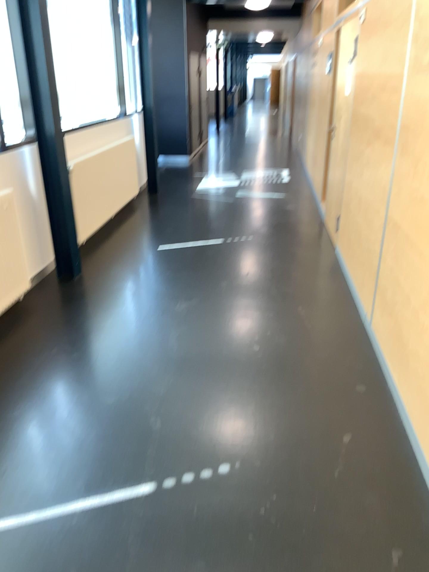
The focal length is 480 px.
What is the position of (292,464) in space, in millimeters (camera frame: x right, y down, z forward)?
(343, 803, 2068)

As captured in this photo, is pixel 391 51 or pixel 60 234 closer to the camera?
pixel 391 51

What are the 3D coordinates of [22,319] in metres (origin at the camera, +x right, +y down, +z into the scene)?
(-1.35, 0.28, 3.35)

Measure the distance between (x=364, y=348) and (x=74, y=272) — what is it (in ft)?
7.98

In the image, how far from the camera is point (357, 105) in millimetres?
3689

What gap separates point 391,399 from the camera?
2.44 meters

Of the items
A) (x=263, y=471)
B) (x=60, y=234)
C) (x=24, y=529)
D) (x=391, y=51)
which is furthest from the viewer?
(x=60, y=234)

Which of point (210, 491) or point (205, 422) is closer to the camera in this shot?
point (210, 491)

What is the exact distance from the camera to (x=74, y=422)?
2330 millimetres

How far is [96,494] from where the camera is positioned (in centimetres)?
193

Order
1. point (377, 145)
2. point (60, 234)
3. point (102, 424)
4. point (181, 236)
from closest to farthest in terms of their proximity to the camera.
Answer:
point (102, 424) → point (377, 145) → point (60, 234) → point (181, 236)

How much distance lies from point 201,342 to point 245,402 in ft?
2.17

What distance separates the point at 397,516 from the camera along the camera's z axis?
183 cm

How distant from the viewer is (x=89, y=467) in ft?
6.76

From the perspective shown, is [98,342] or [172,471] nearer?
[172,471]

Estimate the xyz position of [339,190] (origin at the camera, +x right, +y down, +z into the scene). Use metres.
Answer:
(1.15, -0.82, 4.34)

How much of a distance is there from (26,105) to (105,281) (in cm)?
146

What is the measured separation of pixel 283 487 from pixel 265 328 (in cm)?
136

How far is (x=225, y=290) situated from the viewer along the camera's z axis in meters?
3.77

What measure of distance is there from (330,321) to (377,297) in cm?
55

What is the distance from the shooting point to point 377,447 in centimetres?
217

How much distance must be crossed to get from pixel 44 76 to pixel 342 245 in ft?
8.96

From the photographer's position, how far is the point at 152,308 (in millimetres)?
3480
